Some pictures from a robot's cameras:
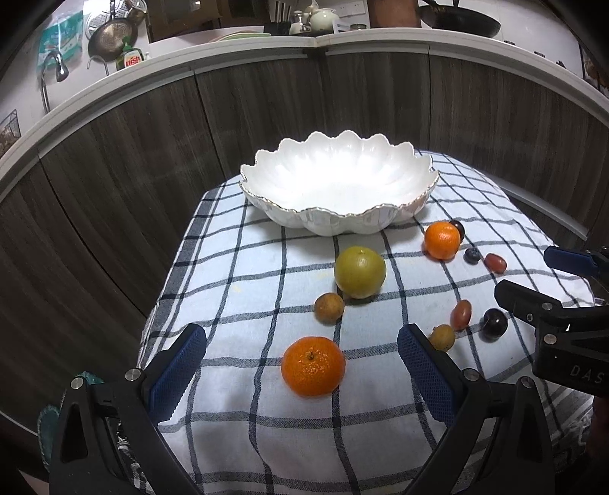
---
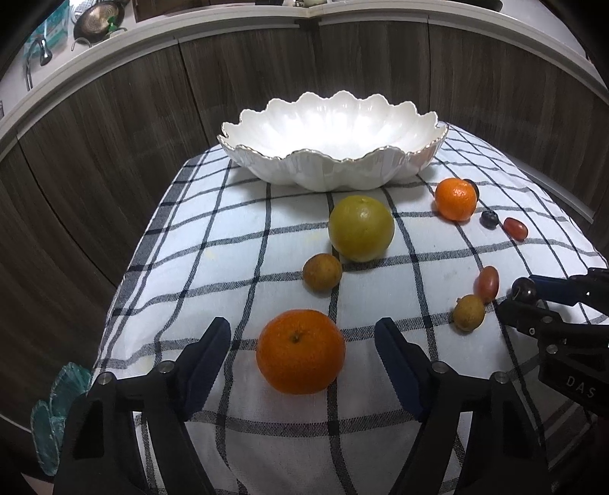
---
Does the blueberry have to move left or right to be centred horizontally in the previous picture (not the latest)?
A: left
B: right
A: left

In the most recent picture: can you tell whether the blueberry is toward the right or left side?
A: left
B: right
B: right

